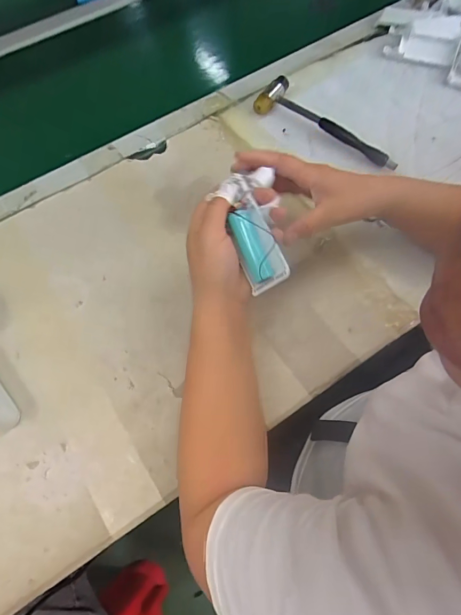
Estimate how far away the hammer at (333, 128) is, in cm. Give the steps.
Edges: (254, 101), (397, 164)
Real size parallel to the image plane ≈ 21.9 cm
Apparent size = √((397 - 254)² + (164 - 101)²) = 156 px
Focal length ≈ 370 px
Depth = focal length × real size / apparent size = 370 × 21.9 / 156 = 51.9 cm
